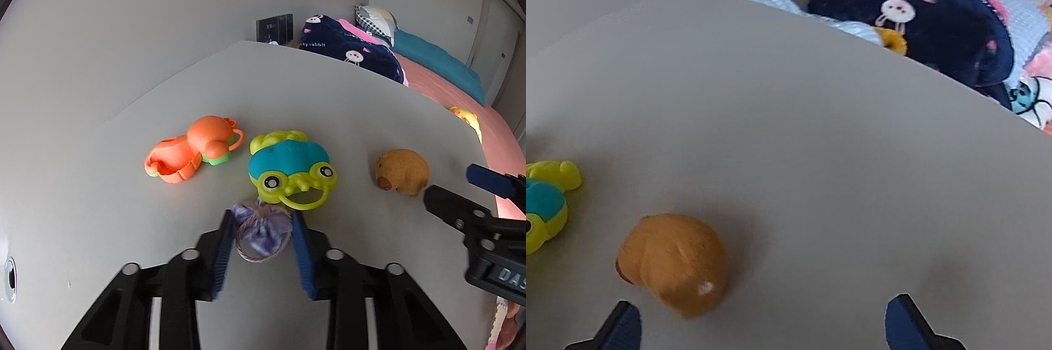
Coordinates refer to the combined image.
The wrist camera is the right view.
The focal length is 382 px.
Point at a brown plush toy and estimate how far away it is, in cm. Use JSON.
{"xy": [676, 263], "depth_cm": 13.0}
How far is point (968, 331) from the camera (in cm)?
13.5
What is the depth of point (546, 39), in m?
0.323
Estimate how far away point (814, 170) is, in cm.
19.2
